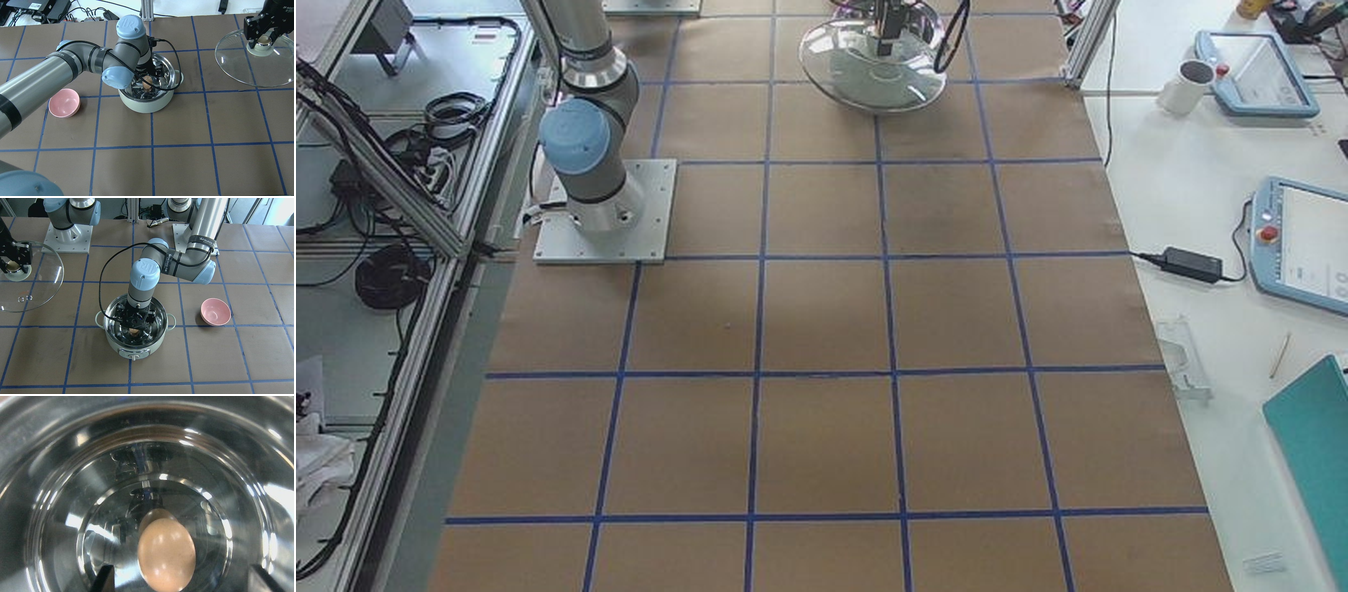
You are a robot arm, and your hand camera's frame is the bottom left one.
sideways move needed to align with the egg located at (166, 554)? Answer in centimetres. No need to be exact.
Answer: 1 cm to the left
